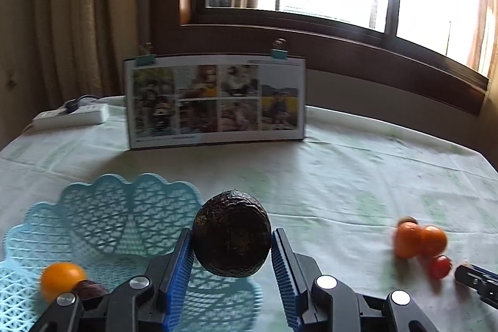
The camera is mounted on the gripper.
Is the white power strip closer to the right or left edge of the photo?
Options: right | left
left

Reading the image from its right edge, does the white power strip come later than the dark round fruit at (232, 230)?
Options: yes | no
yes

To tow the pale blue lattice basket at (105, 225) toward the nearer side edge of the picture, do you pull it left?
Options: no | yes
yes

